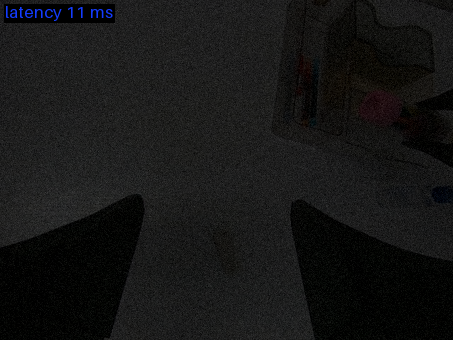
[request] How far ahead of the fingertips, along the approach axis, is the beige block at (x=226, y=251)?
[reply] The forward offset of the beige block at (x=226, y=251) from the gripper's fingertips along the gripper's axis is 6.5 cm.
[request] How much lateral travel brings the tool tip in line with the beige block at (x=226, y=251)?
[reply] The off-center distance of the beige block at (x=226, y=251) from the gripper centerline is 0.6 cm to the right.
